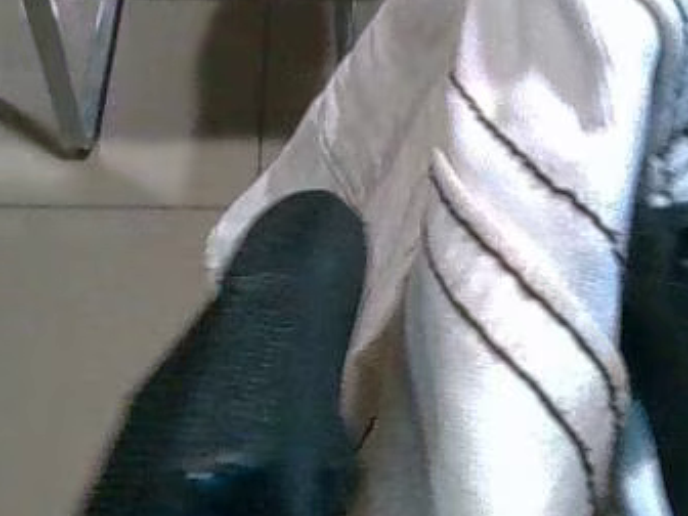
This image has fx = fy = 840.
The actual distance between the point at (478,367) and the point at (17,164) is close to 113.3 centimeters.
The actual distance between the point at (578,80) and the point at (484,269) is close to 2.3 centimeters.
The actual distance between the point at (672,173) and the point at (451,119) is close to 2.8 centimeters.
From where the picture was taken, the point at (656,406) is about 7.9 centimeters away.
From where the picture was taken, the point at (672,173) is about 9.6 centimeters away.
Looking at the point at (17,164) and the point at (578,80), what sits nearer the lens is the point at (578,80).
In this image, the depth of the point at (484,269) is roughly 8.4 centimeters.
